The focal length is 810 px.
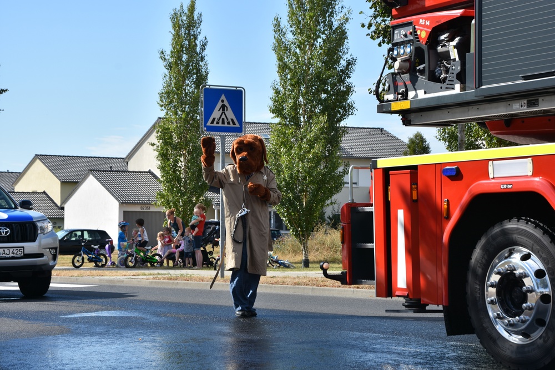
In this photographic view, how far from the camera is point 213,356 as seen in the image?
6387 mm

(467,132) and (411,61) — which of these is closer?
(411,61)

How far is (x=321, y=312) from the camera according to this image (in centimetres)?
1024

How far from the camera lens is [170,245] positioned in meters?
24.0

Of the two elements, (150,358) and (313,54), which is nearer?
(150,358)

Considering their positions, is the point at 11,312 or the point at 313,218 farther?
the point at 313,218

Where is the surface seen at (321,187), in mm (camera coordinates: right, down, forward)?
(1601, 81, 29547)

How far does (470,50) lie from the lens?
251 inches

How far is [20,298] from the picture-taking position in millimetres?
12445

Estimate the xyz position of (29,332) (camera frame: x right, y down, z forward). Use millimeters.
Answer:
(-2439, 1448, 8016)

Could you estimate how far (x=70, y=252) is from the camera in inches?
1554

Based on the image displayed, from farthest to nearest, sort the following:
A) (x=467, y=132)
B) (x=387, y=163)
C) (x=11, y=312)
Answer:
(x=467, y=132) > (x=11, y=312) > (x=387, y=163)

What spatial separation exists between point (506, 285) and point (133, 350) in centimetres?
313

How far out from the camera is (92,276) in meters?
18.4

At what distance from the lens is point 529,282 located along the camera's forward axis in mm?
5066

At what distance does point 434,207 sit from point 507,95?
98 centimetres

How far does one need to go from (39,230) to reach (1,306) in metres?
1.73

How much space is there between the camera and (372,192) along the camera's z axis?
6.54 meters

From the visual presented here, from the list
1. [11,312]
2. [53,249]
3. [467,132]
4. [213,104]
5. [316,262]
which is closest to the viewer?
[11,312]

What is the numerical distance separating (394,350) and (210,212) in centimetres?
5285

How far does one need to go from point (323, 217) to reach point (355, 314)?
32.8m

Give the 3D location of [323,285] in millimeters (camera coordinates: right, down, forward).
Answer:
(798, 1730, 14023)

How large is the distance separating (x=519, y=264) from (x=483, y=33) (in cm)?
187
